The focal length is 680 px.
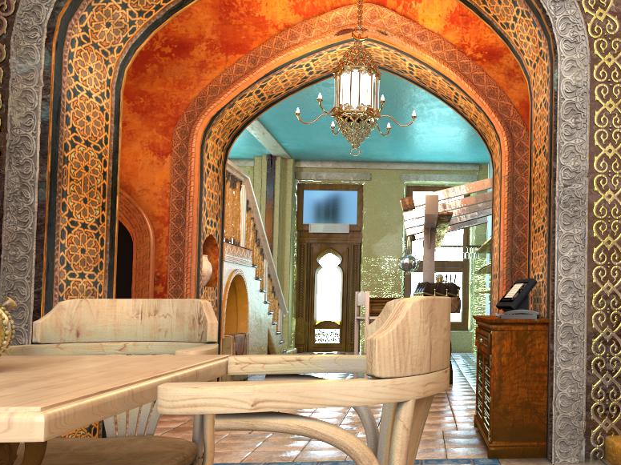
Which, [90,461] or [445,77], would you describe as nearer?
[90,461]

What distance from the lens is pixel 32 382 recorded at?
1.45 metres

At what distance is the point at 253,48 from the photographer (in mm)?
8662

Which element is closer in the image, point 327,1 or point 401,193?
point 327,1

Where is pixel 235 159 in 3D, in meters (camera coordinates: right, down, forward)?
(-1.66, -1.64, 16.60)

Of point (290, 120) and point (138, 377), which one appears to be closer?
point (138, 377)

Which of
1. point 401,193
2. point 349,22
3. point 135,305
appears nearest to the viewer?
point 135,305

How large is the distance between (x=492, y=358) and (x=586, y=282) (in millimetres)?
895

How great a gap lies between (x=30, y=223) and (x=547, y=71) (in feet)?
12.7

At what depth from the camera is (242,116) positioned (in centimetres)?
939

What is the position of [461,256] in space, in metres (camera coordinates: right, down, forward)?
(3.11, 0.49, 14.03)

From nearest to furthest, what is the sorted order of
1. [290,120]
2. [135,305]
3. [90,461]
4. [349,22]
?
1. [90,461]
2. [135,305]
3. [349,22]
4. [290,120]

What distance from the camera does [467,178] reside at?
1575 centimetres

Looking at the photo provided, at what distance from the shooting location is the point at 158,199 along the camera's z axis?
8.65 m

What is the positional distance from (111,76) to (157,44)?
260 centimetres

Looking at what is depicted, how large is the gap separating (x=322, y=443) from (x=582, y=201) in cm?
284

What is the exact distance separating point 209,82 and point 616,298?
571 centimetres

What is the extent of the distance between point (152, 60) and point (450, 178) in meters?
8.63

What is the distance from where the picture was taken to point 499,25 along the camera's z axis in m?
5.94

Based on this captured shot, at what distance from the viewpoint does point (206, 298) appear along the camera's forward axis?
8910 millimetres

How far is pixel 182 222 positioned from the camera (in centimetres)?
855

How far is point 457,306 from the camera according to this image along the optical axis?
9202 millimetres

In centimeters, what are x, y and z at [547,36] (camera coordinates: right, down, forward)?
(175, -151, 505)
